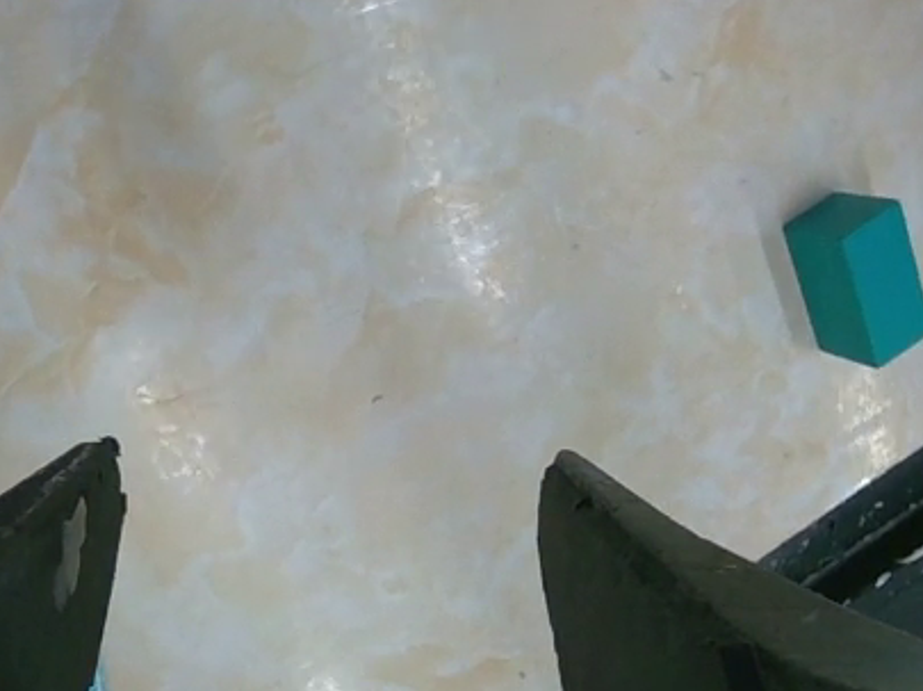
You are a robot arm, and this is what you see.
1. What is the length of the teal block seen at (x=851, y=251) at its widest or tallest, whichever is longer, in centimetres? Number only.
5.7
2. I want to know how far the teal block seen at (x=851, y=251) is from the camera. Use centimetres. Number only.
30.3
